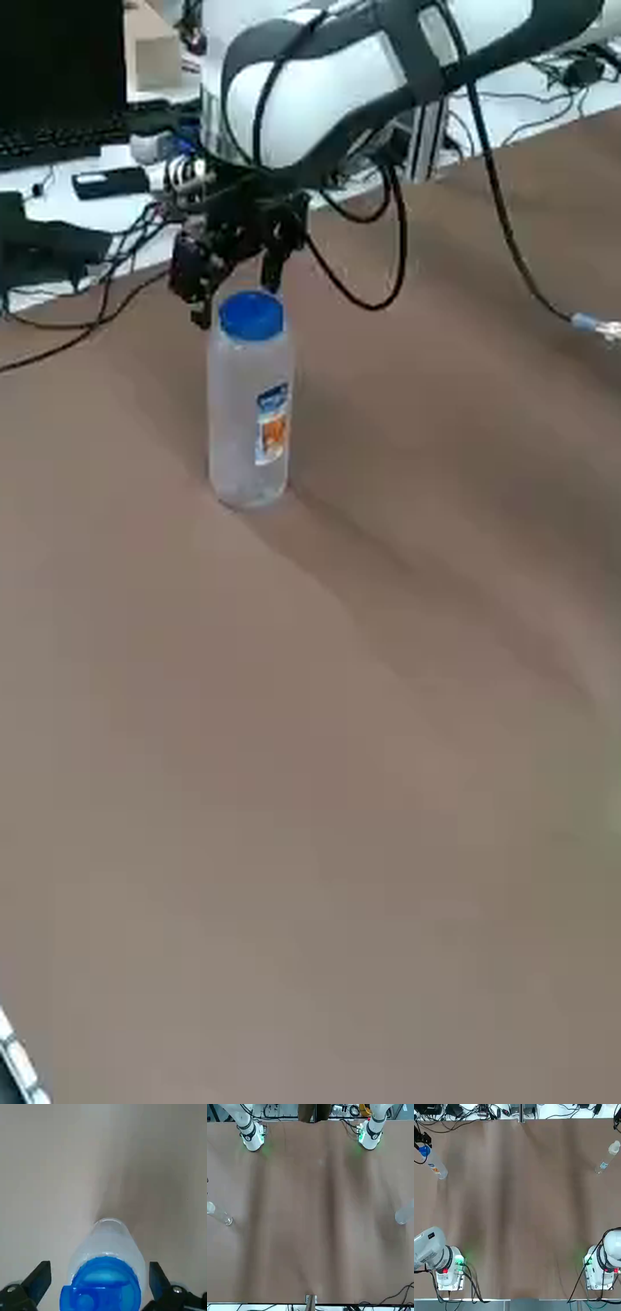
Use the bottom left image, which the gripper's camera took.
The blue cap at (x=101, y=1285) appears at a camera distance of 13.2 centimetres.
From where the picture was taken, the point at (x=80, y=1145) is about 37.6 centimetres away.
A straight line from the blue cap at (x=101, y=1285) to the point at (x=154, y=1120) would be 36.8 centimetres long.
